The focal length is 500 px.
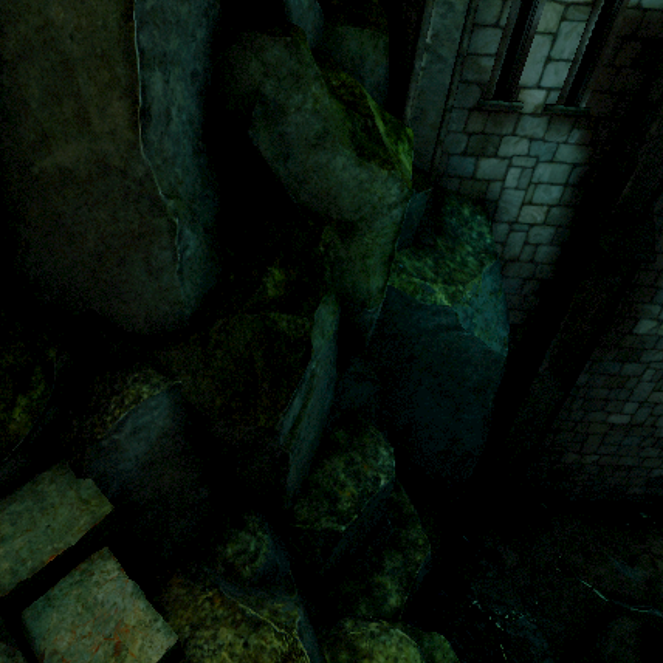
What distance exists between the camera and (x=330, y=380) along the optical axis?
5000 mm

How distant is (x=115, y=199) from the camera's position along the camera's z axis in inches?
126

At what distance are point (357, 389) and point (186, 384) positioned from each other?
2.64m

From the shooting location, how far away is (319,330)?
4.27m

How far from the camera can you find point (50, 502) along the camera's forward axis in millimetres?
3425

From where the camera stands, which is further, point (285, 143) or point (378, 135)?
point (378, 135)

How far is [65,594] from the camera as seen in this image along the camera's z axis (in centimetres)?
325

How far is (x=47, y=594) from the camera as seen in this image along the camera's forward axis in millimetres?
3240

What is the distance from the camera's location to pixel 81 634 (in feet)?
10.2

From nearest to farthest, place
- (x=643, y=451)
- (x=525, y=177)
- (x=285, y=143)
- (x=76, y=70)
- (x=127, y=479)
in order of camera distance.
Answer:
(x=76, y=70)
(x=127, y=479)
(x=285, y=143)
(x=525, y=177)
(x=643, y=451)

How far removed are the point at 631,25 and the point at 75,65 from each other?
6.33 m

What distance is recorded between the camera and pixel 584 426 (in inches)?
423

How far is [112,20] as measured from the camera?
2748 millimetres

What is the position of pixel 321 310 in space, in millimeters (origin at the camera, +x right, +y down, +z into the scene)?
(-99, -198, 4304)

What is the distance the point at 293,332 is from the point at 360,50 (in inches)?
135

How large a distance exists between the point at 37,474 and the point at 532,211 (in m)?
7.18

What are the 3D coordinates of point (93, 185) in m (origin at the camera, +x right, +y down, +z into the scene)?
(-1.58, -0.98, 3.14)

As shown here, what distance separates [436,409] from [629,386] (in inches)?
193

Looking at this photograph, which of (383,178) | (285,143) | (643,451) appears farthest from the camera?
(643,451)

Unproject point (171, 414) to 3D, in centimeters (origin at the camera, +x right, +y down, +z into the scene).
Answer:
(-123, 61, 378)

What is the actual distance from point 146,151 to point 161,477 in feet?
7.99

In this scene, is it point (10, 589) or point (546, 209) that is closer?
point (10, 589)

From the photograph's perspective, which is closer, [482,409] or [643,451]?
[482,409]
